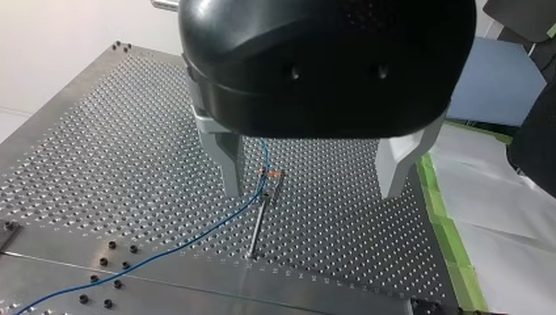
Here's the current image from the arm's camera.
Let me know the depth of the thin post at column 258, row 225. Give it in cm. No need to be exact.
~57 cm
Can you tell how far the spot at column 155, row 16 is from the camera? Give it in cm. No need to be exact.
~149 cm
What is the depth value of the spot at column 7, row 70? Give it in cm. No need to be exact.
~165 cm
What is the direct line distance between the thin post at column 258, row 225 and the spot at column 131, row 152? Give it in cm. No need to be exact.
~31 cm
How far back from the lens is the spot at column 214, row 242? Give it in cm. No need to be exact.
~62 cm
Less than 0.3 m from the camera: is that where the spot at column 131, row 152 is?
Nope
